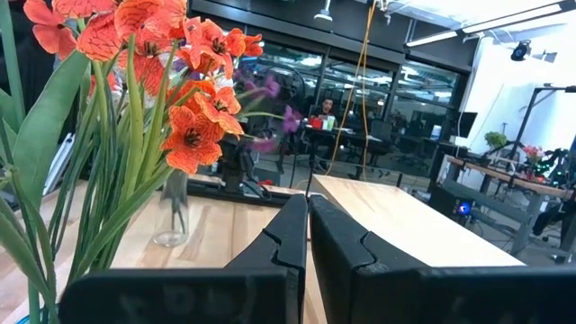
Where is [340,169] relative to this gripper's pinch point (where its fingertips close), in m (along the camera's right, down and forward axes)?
(0.777, 0.128, 4.112)

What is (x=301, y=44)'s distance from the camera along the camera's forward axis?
4033mm

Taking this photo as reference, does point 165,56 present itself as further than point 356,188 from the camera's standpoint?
No

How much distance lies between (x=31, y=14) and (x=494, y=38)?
5205 millimetres

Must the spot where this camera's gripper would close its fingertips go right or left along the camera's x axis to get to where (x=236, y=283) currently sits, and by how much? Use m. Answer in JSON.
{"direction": "left", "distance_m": 0.016}

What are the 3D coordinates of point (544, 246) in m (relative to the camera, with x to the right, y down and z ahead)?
(2.665, 0.896, 2.992)

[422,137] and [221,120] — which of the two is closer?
[221,120]

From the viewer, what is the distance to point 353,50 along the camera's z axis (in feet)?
13.388

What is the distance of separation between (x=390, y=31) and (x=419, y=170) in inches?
80.25

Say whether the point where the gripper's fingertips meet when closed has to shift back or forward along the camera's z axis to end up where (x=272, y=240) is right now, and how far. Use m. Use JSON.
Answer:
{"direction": "back", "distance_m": 0.039}

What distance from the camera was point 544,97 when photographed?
325.1cm

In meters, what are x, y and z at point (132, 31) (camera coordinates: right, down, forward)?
(-0.046, -0.039, 0.087)

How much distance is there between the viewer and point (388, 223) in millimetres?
408

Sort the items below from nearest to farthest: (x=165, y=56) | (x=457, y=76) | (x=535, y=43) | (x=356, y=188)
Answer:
(x=165, y=56), (x=356, y=188), (x=535, y=43), (x=457, y=76)

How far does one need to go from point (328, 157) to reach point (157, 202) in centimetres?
366.1

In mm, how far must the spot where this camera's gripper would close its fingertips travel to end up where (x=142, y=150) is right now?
103

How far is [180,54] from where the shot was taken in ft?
0.479

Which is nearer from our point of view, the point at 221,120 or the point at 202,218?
the point at 221,120

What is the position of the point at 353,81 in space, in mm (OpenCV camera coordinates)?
(968, -1118, 4204)

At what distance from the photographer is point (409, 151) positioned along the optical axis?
4.405 m

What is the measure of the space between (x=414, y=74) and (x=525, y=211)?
2.294 m

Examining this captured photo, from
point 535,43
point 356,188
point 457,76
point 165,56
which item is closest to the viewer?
point 165,56

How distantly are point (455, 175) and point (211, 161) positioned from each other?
3933mm

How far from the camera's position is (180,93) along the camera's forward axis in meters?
0.156

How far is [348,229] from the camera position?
76 mm

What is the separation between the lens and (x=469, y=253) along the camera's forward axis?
36.4 cm

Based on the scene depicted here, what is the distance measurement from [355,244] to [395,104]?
4611 mm
